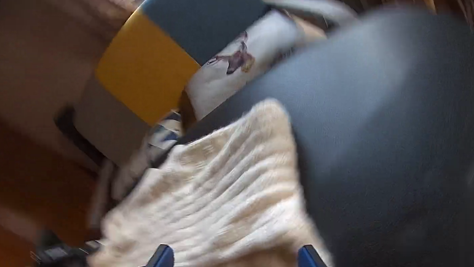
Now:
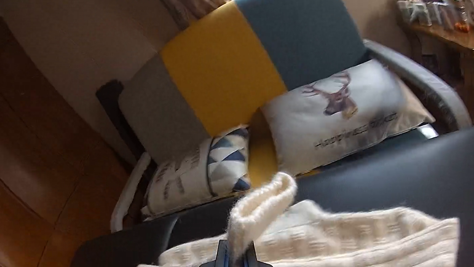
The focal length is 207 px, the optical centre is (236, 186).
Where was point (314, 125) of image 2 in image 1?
[220, 87]
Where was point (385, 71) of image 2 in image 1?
[281, 16]
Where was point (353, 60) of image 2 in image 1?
[254, 18]
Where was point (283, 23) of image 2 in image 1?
[181, 10]
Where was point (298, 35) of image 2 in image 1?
[197, 16]
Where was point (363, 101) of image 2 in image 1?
[259, 50]
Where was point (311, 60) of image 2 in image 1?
[215, 33]
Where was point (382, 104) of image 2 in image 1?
[278, 45]
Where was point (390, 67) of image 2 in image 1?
[286, 11]
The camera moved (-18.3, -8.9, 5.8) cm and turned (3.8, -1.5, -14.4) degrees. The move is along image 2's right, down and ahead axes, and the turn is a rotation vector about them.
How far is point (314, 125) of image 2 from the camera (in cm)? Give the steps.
Match in image 1: (220, 87)
Lens distortion: too large to triangulate
Depth by eye ≈ 54.0 cm
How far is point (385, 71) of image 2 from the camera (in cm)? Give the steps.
Match in image 1: (281, 16)
Lens distortion: too large to triangulate
Depth by eye ≈ 41.8 cm
